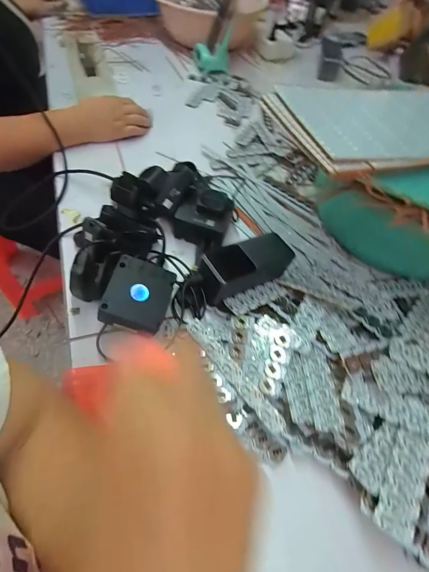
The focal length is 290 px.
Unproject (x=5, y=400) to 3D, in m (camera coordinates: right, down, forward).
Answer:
(-0.160, 0.088, 0.215)

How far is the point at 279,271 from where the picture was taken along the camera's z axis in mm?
415

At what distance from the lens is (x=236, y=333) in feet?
1.142

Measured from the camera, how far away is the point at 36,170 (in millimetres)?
538

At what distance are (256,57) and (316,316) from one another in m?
0.796

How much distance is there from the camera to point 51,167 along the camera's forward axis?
533 millimetres

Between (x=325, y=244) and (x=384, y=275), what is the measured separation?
0.330 feet

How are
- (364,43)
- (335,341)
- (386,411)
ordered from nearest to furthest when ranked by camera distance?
1. (386,411)
2. (335,341)
3. (364,43)

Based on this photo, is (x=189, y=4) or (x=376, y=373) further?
(x=189, y=4)

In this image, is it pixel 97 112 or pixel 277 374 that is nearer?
pixel 277 374

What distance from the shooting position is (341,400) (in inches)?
12.02

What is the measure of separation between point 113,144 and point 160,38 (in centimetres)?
53.1

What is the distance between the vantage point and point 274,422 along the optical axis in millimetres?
288

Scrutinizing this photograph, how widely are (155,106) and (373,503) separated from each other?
0.806 meters

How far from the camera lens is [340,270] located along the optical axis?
1.399 feet

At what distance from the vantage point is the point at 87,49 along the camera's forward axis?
72.9 cm

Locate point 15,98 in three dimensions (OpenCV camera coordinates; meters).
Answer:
(-0.371, -0.348, 0.520)

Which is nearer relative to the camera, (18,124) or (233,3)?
(18,124)

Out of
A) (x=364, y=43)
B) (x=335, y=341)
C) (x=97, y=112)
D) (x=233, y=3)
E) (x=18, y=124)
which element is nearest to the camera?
(x=335, y=341)

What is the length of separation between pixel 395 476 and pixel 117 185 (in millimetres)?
415

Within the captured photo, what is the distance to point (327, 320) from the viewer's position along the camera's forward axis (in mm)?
358

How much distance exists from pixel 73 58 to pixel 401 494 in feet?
3.291

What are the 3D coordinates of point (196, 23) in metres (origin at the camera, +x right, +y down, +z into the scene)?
(-0.051, -0.753, 0.815)
